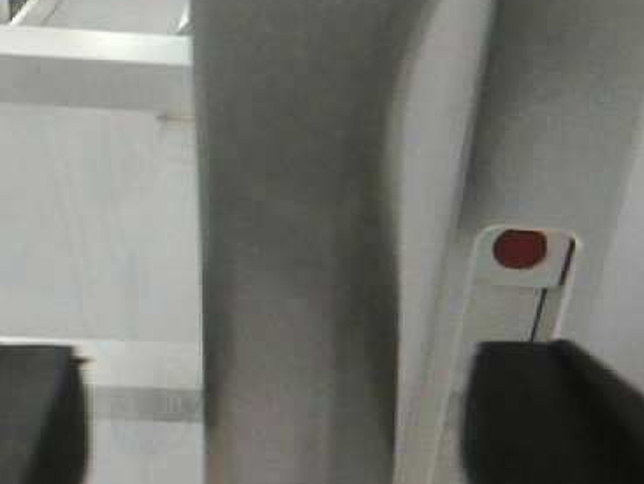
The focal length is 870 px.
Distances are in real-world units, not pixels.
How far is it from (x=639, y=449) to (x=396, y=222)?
3.5 cm

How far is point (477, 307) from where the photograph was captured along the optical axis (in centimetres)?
26.3

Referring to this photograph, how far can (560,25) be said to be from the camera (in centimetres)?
21.1

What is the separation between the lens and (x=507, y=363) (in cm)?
10.7

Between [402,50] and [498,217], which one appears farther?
[498,217]

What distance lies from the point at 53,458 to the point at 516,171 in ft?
0.55

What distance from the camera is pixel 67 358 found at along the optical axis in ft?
0.34

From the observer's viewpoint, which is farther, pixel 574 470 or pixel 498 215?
pixel 498 215

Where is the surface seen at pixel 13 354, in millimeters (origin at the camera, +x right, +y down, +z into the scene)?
(-36, 13, 101)

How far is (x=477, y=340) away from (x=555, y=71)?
0.293 ft

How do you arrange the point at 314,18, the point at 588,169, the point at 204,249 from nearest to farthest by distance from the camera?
1. the point at 314,18
2. the point at 204,249
3. the point at 588,169

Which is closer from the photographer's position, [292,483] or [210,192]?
[210,192]

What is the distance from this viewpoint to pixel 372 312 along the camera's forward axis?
0.11m

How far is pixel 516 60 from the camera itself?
21.7 centimetres

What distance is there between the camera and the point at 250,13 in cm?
8.3

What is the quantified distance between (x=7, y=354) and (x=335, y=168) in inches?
1.75

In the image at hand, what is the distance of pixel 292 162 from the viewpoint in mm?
93

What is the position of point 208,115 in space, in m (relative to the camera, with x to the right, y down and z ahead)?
(-0.012, -0.014, 0.092)

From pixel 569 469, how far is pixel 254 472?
46 mm

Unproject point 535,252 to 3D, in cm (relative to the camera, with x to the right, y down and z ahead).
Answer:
(6.1, 0.3, 25.1)

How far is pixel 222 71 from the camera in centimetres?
8.8

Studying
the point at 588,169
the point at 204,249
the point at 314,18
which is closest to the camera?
the point at 314,18
